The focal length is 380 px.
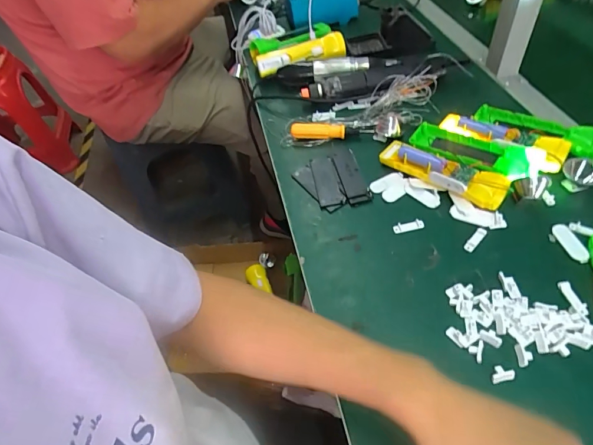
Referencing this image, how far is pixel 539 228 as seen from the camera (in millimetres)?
443

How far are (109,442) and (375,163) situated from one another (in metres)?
0.44

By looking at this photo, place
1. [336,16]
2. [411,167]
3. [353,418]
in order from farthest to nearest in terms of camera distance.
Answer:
[336,16]
[411,167]
[353,418]

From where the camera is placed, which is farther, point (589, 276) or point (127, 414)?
point (589, 276)

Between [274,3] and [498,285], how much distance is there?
2.534ft

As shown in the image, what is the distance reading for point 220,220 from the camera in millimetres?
1587

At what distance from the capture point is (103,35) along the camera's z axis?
772 mm

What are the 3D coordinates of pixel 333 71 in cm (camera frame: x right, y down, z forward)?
(6.7, -27.1, 68.0)

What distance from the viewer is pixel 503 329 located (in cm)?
37.1

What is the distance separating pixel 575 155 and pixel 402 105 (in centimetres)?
25.7

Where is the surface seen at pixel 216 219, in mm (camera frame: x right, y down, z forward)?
(-331, -12, 1595)

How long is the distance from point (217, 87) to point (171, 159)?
2.284 feet

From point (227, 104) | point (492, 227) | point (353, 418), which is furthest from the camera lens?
point (227, 104)

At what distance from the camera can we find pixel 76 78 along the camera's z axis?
0.91 meters

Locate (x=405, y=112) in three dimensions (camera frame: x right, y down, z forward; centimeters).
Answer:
(17.0, -17.2, 59.2)

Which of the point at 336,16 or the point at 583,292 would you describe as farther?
the point at 336,16

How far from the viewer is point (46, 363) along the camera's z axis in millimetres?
189

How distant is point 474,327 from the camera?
14.64 inches

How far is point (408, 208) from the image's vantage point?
1.584 feet

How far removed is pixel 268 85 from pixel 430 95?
0.28m

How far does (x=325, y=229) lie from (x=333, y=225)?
0.01 m

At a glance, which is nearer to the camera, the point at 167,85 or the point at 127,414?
the point at 127,414

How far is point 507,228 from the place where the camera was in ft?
1.48
